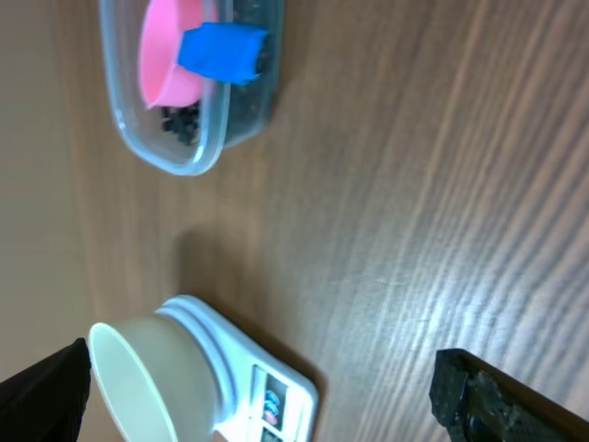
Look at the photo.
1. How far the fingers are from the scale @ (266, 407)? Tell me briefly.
About 0.309 m from the scale.
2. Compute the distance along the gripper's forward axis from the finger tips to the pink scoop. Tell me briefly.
0.192 m ahead.
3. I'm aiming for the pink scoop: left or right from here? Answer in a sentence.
I'm going with left.
